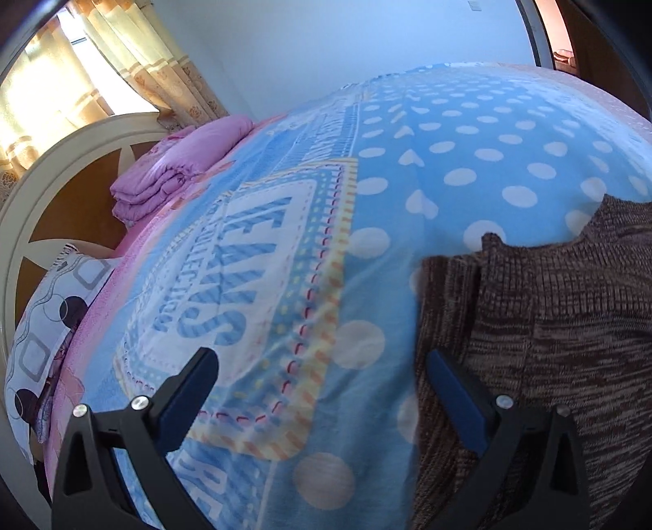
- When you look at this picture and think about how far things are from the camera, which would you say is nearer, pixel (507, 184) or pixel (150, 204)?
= pixel (507, 184)
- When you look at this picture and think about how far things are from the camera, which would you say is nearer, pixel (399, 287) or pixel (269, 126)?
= pixel (399, 287)
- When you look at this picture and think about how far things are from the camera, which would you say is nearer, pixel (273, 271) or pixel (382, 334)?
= pixel (382, 334)
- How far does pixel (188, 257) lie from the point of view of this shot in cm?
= 28.4
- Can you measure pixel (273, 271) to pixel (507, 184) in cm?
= 20.6
